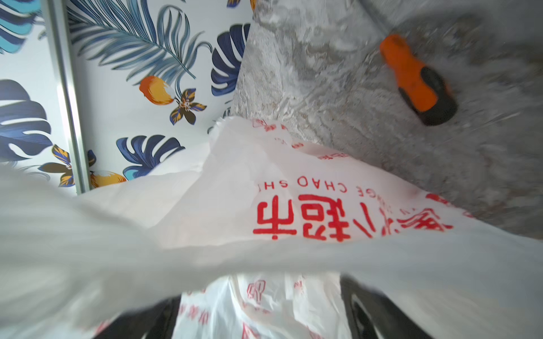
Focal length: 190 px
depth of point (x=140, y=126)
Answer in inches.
22.3 in.
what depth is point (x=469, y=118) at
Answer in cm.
18.1 cm.
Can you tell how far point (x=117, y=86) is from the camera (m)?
0.489 m.
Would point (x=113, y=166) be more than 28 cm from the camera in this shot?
Yep.
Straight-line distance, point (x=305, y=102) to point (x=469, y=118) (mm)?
217 mm.
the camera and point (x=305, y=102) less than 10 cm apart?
Nope.
